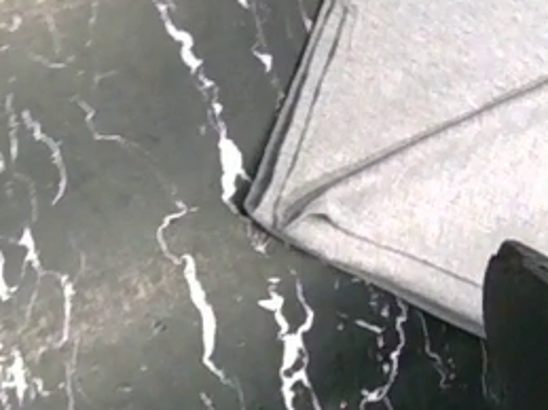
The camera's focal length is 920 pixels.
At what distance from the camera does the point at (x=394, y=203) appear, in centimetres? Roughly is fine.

About 47 centimetres.

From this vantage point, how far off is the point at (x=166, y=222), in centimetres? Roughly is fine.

That's 41 centimetres.

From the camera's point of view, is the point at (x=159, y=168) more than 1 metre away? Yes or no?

no

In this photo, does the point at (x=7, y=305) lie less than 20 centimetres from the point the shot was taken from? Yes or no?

no

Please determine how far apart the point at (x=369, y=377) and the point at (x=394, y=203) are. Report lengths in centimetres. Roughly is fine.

They're about 9 centimetres apart.

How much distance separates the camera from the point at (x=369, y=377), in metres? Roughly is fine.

0.48 metres or so.

